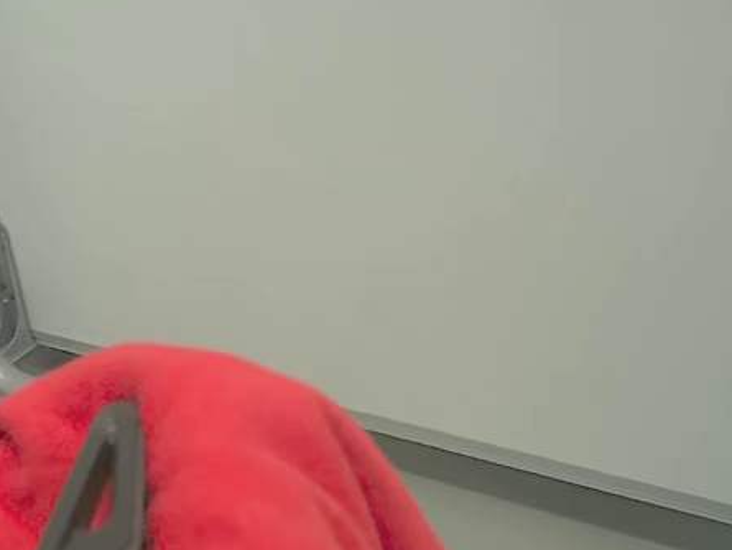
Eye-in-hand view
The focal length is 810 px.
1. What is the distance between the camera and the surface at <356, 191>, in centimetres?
77.4cm
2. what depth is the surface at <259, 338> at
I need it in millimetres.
881mm
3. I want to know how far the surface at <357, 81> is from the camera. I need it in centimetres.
73.2cm
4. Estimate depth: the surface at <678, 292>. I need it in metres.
0.718m
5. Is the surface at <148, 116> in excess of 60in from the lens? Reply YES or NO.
NO
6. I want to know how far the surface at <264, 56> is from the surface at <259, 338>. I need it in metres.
0.294m
